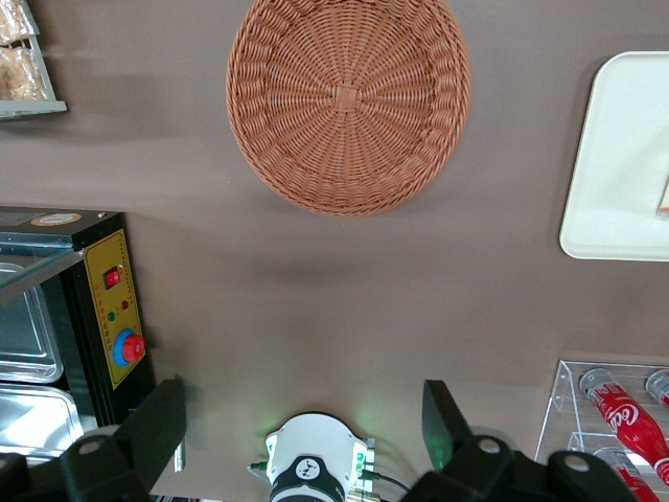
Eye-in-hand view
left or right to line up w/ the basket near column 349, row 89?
Right for the basket near column 349, row 89.
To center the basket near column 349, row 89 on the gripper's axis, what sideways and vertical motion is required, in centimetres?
Move 3.0 cm right and 20.4 cm up.
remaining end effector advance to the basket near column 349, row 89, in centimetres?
Around 39.5 cm to go.
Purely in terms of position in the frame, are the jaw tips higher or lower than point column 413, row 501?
The jaw tips are higher in the frame.
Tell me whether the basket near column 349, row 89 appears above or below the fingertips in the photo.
The basket near column 349, row 89 appears above the fingertips in the photo.
